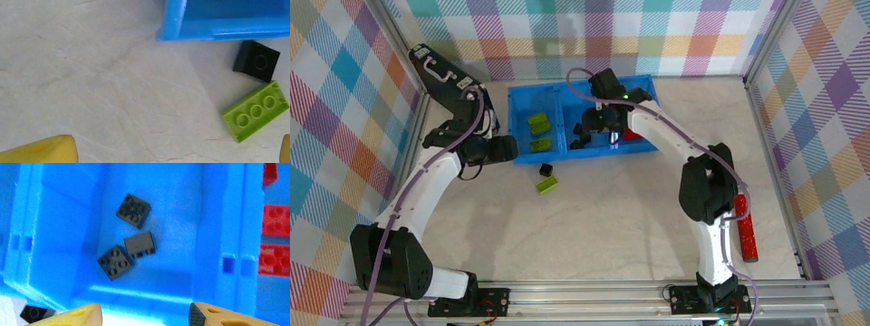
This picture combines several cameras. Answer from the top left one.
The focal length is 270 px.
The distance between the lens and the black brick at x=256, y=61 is 25.0 centimeters.
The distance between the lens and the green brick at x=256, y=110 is 26.3 centimeters.
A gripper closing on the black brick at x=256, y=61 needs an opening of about 3.6 centimeters.
